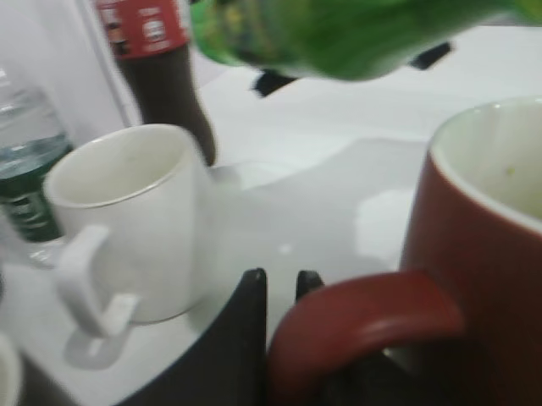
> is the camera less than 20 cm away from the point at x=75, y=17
No.
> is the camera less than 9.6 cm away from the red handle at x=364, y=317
Yes.
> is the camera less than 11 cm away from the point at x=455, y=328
Yes.
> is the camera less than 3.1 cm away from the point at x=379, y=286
No.
